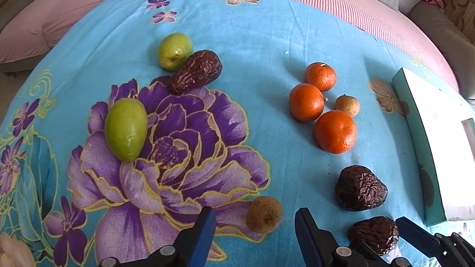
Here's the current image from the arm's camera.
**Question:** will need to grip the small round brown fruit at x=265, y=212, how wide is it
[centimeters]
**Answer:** about 2.3 centimeters

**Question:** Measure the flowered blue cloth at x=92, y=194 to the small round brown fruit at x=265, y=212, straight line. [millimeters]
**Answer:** about 136 millimeters

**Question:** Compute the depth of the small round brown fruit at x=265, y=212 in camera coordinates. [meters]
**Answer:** about 0.128 meters

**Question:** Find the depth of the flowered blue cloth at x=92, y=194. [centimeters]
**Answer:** about 12.5 centimeters

